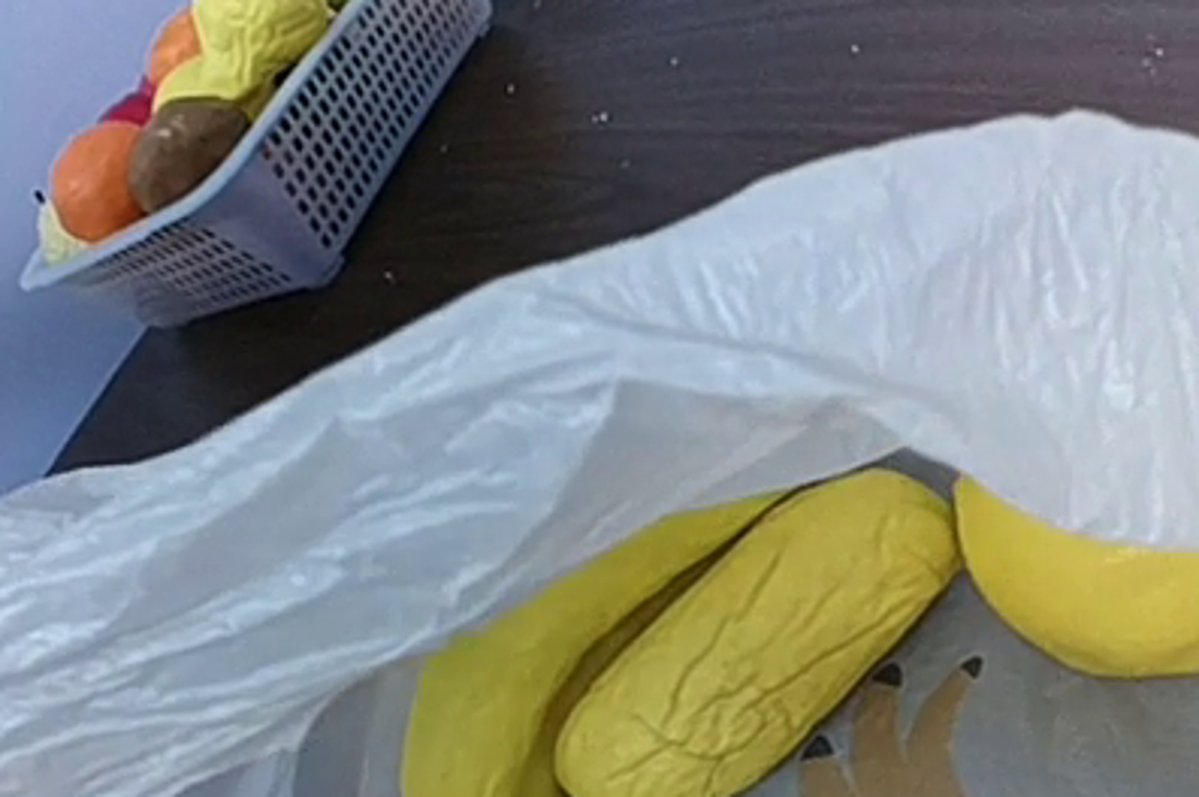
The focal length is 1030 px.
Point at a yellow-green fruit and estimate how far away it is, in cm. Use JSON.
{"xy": [759, 650], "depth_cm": 24.6}
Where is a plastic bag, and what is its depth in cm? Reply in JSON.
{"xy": [255, 614], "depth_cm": 9.0}
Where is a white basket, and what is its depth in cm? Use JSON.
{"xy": [264, 230], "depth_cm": 51.3}
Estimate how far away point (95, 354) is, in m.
0.73
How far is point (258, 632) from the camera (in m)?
0.09
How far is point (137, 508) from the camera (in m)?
0.09
